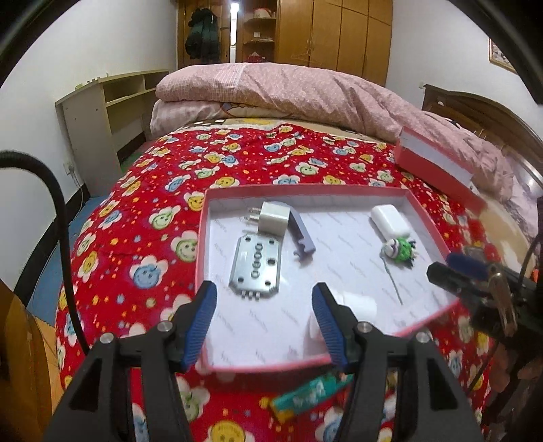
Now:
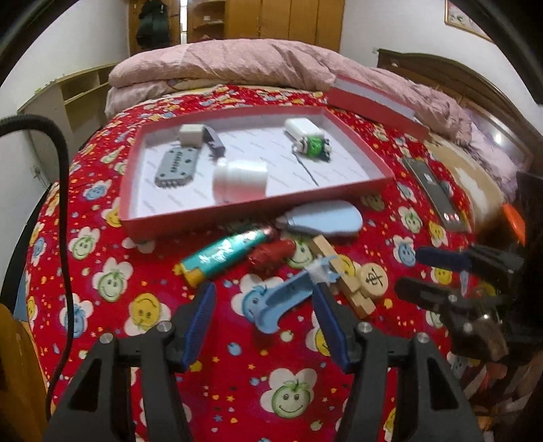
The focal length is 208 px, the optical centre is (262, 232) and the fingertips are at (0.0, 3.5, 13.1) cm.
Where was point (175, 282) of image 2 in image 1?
[262, 415]
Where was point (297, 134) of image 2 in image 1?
[386, 231]
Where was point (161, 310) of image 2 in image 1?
[245, 438]
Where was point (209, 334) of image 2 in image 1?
out of view
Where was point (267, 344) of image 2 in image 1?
out of view
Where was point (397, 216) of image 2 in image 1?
[457, 327]
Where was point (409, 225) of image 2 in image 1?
[463, 335]
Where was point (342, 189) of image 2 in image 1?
[427, 321]
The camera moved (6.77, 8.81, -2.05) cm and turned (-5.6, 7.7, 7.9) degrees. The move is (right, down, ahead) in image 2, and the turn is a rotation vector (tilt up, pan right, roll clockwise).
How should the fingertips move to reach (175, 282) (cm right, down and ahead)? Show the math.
In image 1: (262, 415)
Lens distortion: too large to triangulate
Depth by eye ≈ 14.6 cm
Right of the camera ≈ -6.6 cm
Down from the camera ≈ 3.8 cm
Offset = (right, down, depth) − fingertips = (-6.6, 3.8, 14.6) − (0.0, 3.5, 13.1) = (-6.6, 0.3, 1.5) cm
Would the fingertips close on that exact spot? no
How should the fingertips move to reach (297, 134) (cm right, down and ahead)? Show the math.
In image 1: (386, 231)
Lens distortion: too large to triangulate
Depth by eye ≈ 25.0 cm
Right of the camera ≈ 4.5 cm
Down from the camera ≈ -12.8 cm
Offset = (right, down, depth) − fingertips = (4.5, -12.8, 25.0) − (0.0, 3.5, 13.1) = (4.5, -16.3, 11.9) cm
Would the fingertips close on that exact spot? no
